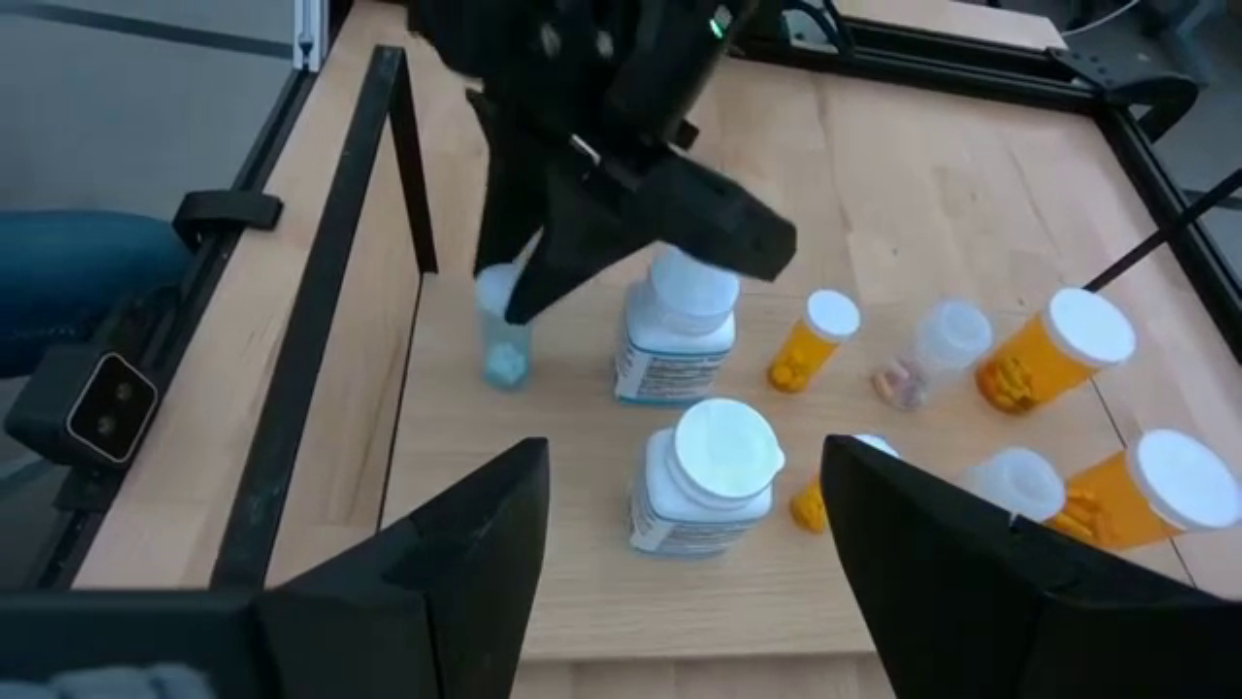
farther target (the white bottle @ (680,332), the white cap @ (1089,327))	white cap
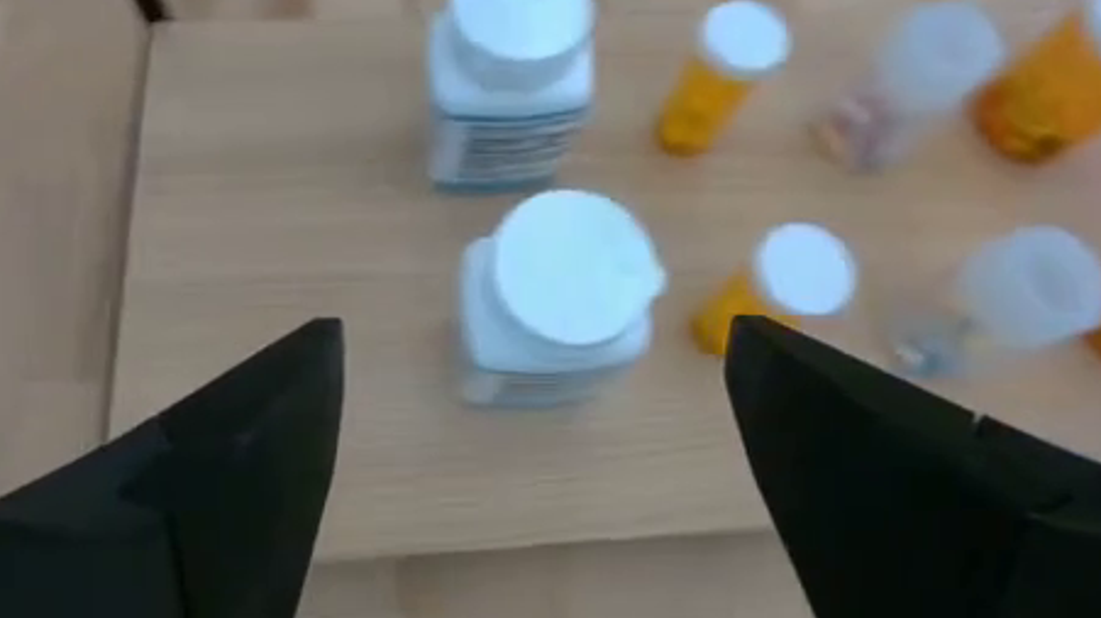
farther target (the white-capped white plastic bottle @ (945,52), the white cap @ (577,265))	white-capped white plastic bottle
